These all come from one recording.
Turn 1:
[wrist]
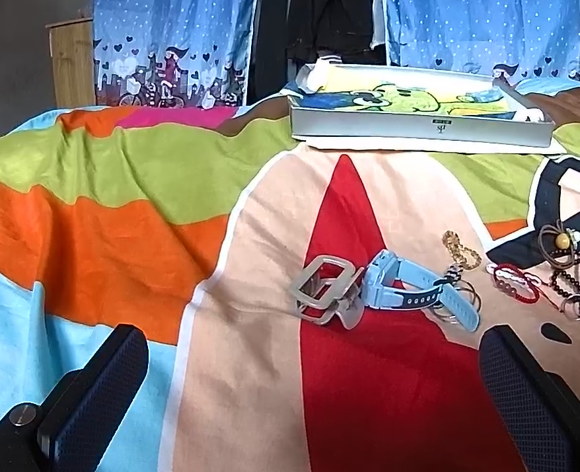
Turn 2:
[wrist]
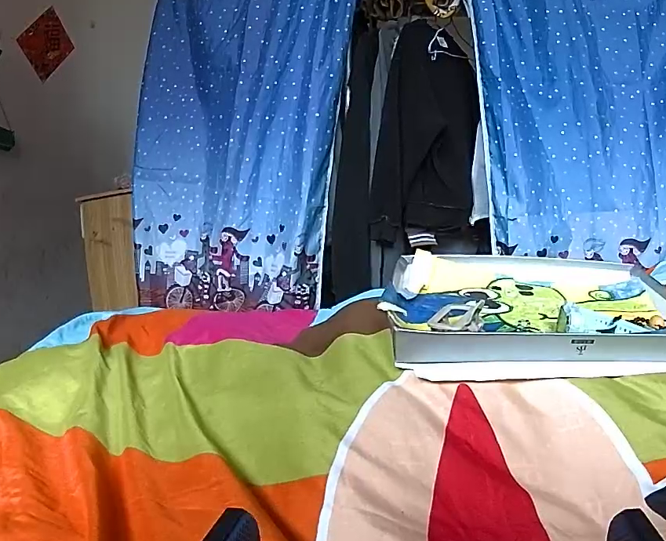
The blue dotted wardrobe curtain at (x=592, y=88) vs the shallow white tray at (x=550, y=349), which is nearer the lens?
The shallow white tray
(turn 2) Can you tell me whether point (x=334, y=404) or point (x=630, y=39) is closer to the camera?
Point (x=334, y=404)
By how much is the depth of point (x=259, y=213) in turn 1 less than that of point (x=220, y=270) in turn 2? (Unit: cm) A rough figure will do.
92 centimetres
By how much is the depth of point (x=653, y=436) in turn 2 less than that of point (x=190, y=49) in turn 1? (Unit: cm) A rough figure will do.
84 centimetres
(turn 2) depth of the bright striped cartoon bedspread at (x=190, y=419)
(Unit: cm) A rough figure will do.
43 centimetres
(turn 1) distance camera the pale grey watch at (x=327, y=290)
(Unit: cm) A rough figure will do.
32 centimetres
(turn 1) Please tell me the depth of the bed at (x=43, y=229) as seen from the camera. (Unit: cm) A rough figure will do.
36 centimetres
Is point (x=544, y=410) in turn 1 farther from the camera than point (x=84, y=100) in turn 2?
No
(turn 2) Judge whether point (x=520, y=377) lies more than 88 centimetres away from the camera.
No
